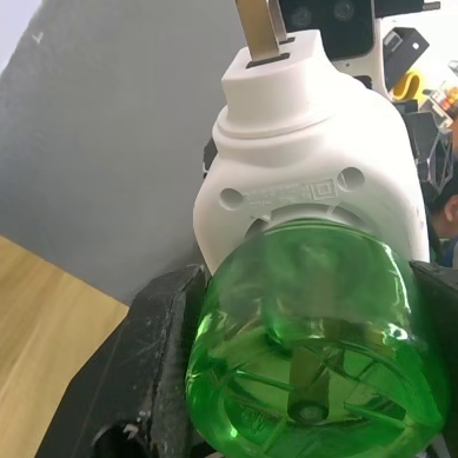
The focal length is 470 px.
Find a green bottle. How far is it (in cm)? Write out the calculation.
Pixel: (317, 380)
Opposite edges: (187, 389), (428, 320)
Apparent size = sqrt((428 - 187)^2 + (389 - 320)^2) = 251 px
Real size: about 4.3 cm
Depth = focal length * real size / apparent size = 470 * 4.3 / 251 = 8.1 cm
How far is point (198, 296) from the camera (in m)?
0.089
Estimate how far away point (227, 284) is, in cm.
8.6
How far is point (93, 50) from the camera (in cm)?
61.7
